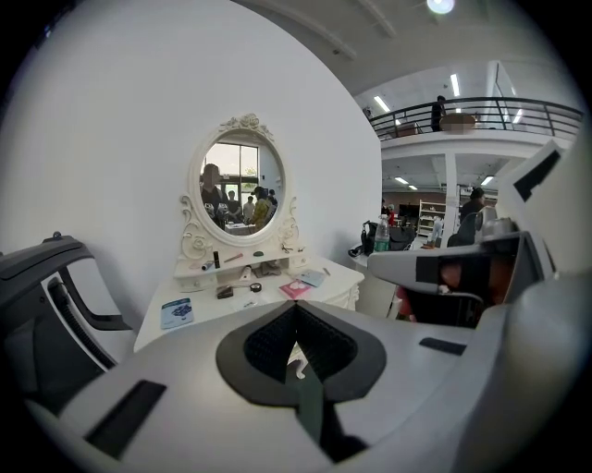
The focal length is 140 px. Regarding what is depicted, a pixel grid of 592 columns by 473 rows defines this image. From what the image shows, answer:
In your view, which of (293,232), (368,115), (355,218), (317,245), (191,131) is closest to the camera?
(191,131)

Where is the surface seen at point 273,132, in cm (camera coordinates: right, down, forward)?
(-12.0, -57.8, 67.7)

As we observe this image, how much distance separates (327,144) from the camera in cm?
93.3

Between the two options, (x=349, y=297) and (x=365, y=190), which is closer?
(x=349, y=297)

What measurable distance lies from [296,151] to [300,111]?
0.995ft

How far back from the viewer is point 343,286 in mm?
586

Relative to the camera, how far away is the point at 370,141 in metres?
1.325

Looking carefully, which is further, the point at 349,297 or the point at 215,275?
the point at 349,297

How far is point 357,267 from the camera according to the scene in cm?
96.2

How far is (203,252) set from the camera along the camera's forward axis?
0.582 m

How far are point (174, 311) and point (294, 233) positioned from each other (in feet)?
2.317

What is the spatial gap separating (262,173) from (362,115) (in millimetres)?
1440

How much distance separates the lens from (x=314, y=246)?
3.310 feet

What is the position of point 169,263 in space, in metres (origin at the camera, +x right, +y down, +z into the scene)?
(-0.567, 0.129, 0.505)

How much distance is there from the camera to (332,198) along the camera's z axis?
3.419 feet

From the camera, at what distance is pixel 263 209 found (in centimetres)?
75.7

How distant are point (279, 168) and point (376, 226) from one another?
2.445 feet
